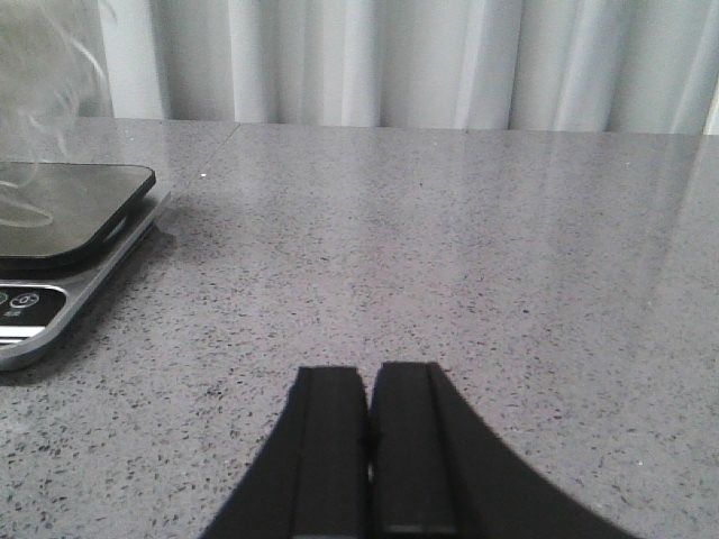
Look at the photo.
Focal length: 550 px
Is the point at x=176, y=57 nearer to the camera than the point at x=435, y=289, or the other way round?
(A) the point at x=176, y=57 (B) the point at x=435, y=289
(B)
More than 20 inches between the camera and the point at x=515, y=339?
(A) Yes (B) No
(B)
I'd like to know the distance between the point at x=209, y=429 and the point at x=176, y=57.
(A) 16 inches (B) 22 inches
(B)
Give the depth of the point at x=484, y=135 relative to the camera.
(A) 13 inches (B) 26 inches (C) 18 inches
(B)
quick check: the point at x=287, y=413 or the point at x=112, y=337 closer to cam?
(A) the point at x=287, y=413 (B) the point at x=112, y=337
(A)
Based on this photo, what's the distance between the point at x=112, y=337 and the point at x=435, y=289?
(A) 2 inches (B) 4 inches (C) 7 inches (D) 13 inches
(C)
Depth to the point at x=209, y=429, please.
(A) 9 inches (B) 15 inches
(A)
